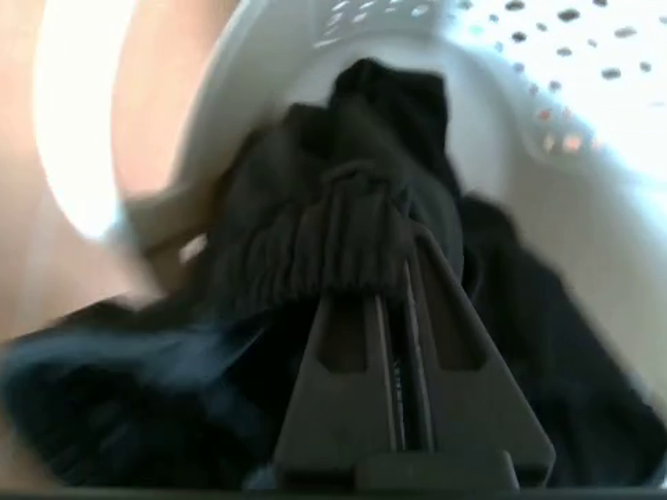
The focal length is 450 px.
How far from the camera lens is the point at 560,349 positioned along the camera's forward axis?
32.1cm

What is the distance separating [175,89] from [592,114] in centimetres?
43.8

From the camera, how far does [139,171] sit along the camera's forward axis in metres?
0.52

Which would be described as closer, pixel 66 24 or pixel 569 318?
pixel 569 318

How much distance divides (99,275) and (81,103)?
0.19 m

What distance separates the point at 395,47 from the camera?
479mm

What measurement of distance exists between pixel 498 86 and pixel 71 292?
54.5 centimetres

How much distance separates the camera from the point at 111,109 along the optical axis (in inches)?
19.68

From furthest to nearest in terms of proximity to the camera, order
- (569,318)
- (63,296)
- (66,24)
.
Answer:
(63,296), (66,24), (569,318)

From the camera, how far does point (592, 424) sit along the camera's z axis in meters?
0.29

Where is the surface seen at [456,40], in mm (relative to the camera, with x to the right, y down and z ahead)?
(134, -226, 484)

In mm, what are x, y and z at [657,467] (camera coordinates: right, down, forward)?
(207, 138, 277)

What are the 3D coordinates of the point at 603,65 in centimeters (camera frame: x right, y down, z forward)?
(24.3, -16.5, 39.4)

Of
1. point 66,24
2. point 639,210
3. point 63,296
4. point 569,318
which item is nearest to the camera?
point 569,318

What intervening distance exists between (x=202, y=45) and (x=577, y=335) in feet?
1.53

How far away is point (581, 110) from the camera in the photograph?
44.5 cm

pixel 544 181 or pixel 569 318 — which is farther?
pixel 544 181

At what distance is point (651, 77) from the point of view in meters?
0.36

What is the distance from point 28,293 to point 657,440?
2.025 ft

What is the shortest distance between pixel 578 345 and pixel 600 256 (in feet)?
0.45

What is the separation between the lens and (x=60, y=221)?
51.8 centimetres

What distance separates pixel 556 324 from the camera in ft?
1.12

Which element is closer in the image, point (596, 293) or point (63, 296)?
point (596, 293)
